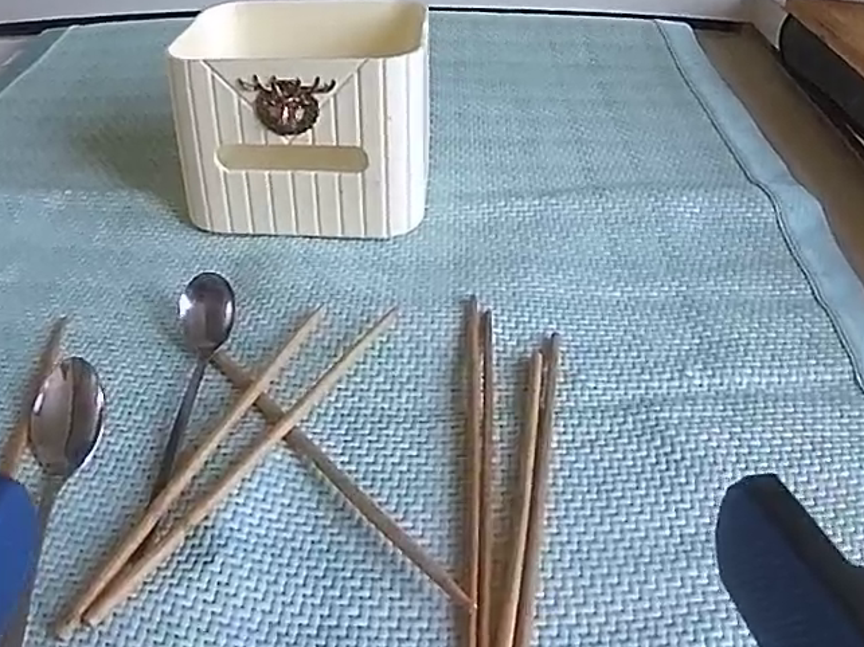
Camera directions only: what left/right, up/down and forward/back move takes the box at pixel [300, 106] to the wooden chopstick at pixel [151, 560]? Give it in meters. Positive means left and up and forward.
[0.049, -0.214, -0.175]
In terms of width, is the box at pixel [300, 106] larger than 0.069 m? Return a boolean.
true
